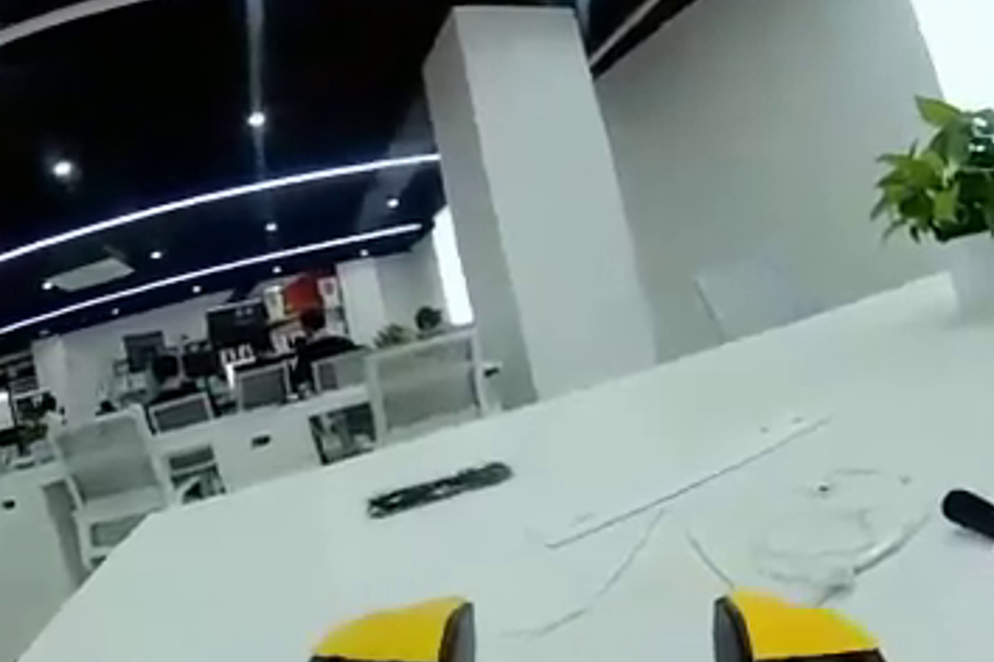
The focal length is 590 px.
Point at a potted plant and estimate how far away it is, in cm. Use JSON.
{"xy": [975, 189], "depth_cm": 72.6}
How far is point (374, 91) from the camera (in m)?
3.662
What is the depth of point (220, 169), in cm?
397.1
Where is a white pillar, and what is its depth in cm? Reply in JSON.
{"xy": [506, 77], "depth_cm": 279.0}
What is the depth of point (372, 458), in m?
0.851
